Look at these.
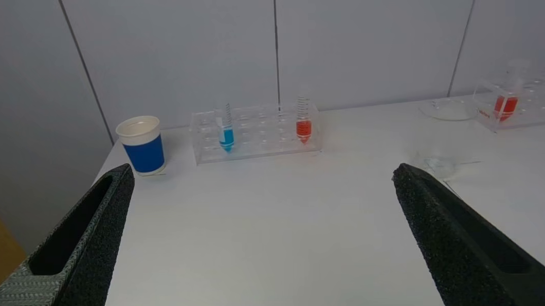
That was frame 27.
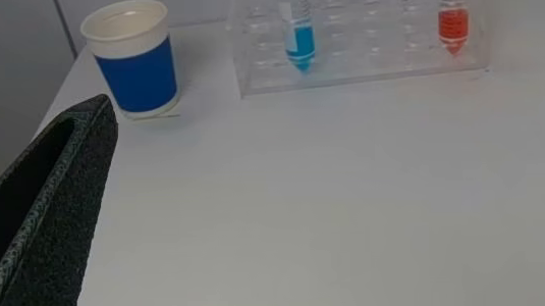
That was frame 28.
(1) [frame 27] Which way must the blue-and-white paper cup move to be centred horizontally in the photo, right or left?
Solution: Right
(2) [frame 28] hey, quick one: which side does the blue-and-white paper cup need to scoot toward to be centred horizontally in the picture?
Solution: Right
